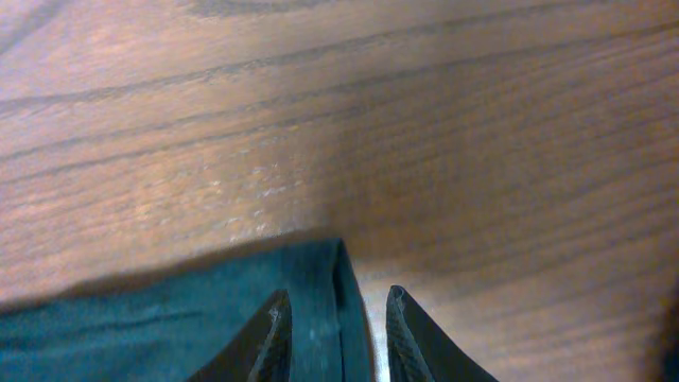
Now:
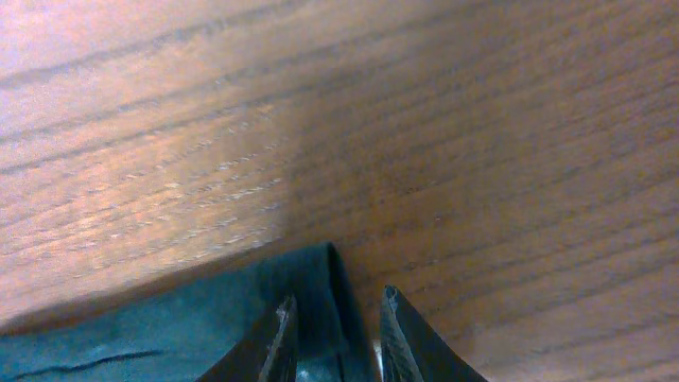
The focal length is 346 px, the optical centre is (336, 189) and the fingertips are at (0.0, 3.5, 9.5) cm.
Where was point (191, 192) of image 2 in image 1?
[229, 189]
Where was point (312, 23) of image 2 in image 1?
[330, 67]
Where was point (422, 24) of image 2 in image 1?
[411, 74]
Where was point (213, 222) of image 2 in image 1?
[246, 213]
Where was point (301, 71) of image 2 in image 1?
[320, 102]
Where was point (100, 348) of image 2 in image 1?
[154, 308]
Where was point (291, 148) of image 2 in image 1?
[310, 159]
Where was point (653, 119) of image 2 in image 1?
[572, 153]
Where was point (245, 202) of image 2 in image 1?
[272, 198]
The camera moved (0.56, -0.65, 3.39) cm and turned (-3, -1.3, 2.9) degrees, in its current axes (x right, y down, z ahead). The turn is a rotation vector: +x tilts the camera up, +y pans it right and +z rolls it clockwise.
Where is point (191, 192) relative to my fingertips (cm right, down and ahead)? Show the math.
Match in image 1: (229, 189)
Lens distortion: small
With the camera's turn undone = (229, 189) rotated by (3, 1.3, -2.9) degrees = (237, 176)
Disparity in x = 237 - 191 = 46 px
Pixels from centre = 237 - 336 = -99 px
Depth = (focal length · move right - pixels from centre · move ahead) / disparity = (346 · 0.56 - (-99) · 3.39) / 46 = (193.76 - (-335.61)) / 46 = 529.37 / 46 = 11.5 cm
Right of the camera = (x - centre x) · depth / focal length = (191 - 336) · 11.5 / 346 = -4.8 cm
Down from the camera = (y - centre y) · depth / focal length = (192 - 189) · 11.5 / 346 = 0.1 cm
Offset = (right, down, depth) - fingertips = (-4.8, 0.1, 11.5) - (0.0, 3.5, 9.5) = (-4.8, -3.4, 2.0) cm
Between the fingers? no
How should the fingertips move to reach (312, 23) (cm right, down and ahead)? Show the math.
Match in image 1: (330, 67)
Lens distortion: small
With the camera's turn undone = (330, 67) rotated by (3, 1.3, -2.9) degrees = (331, 47)
Disparity in y = 47 - 23 = 24 px
Pixels from centre = 47 - 189 = -142 px
Depth = (focal length · move down - pixels from centre · move ahead) / disparity = (346 · (-0.65) - (-142) · 3.39) / 24 = (-224.9 - (-481.38)) / 24 = 256.48 / 24 = 10.7 cm
Right of the camera = (x - centre x) · depth / focal length = (312 - 336) · 10.7 / 346 = -0.7 cm
Down from the camera = (y - centre y) · depth / focal length = (23 - 189) · 10.7 / 346 = -5.1 cm
Offset = (right, down, depth) - fingertips = (-0.7, -5.1, 10.7) - (0.0, 3.5, 9.5) = (-0.7, -8.6, 1.2) cm
Between the fingers? no
